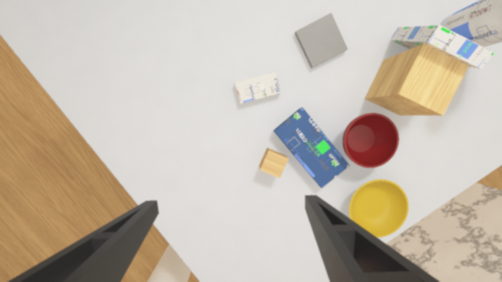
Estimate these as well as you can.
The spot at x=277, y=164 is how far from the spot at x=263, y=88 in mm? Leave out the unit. 116
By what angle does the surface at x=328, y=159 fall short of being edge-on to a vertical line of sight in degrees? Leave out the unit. 90
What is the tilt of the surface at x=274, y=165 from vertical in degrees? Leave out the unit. 90
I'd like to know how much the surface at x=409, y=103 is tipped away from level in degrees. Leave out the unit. 88
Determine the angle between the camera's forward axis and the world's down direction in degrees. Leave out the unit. 6
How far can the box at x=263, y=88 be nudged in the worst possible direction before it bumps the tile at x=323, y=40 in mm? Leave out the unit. 54
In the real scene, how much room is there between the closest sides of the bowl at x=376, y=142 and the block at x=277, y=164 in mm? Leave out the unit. 83
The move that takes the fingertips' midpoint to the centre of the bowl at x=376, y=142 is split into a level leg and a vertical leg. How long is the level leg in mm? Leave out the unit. 190
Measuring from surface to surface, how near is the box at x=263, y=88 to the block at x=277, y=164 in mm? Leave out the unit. 77
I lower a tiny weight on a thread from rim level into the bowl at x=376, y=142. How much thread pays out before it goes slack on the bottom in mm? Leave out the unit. 34
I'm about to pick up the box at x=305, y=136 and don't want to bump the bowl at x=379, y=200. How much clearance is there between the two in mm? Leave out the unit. 35
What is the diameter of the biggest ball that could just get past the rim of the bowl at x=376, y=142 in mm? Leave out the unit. 75
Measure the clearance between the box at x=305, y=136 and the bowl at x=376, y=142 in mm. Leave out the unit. 7
